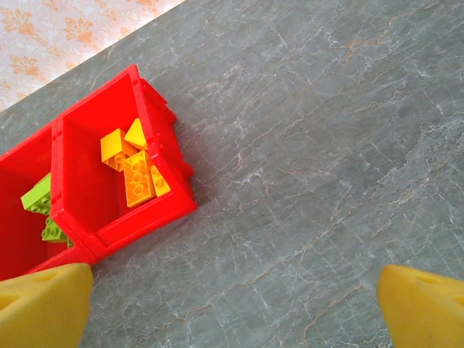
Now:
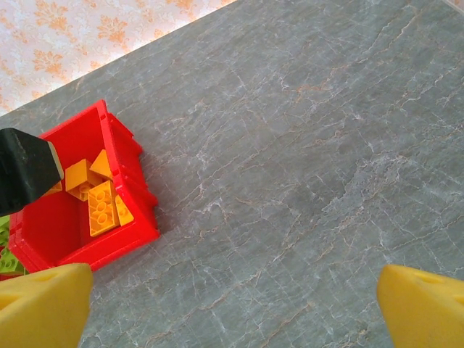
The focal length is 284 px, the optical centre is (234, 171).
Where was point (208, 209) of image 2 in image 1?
[247, 180]
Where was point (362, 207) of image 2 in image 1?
[427, 179]
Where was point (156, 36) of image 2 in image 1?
out of view
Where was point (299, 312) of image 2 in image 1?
[351, 292]
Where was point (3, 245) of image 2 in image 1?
[47, 213]
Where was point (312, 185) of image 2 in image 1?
[365, 153]
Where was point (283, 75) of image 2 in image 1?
[331, 30]
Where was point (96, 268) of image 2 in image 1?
[133, 239]
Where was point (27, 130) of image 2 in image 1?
[63, 101]
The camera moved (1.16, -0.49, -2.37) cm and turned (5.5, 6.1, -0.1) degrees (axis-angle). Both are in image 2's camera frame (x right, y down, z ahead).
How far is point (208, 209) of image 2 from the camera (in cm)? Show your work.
Match in image 1: (247, 180)
Lens distortion: small
Without the rotation = (247, 180) rotated by (-5.5, -6.1, 0.1) degrees = (217, 207)
Shift in x = 217 - 208 = 9 px, too small to triangulate
Estimated depth ≈ 31.6 cm
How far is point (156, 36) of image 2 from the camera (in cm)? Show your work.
Match in image 1: out of view, so can't triangulate
Estimated depth ≈ 54.0 cm
